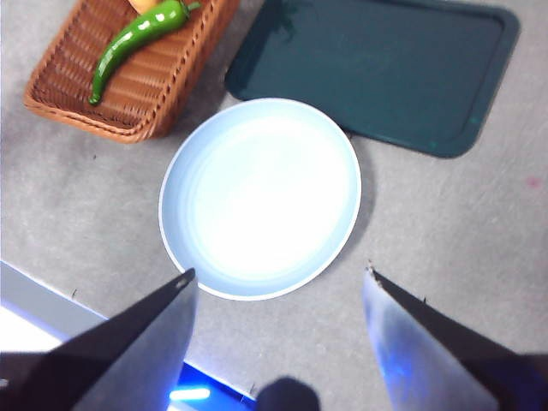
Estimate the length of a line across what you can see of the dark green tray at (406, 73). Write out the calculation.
Real span ≈ 26.8 cm
Edges: (254, 22), (495, 89)
Span in the image = √((495 - 254)² + (89 - 22)²) = 250 px
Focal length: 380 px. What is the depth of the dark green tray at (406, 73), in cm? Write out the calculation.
Distance from the camera = focal length · real span / span in the image = 380 · 26.8 / 250 = 40.7 cm
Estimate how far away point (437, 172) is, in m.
0.344
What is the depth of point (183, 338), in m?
0.112
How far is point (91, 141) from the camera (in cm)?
46.9
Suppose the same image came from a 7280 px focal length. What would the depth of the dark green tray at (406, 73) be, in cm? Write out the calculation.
Distance from the camera = focal length · real span / span in the image = 7280 · 26.8 / 250 = 780.4 cm
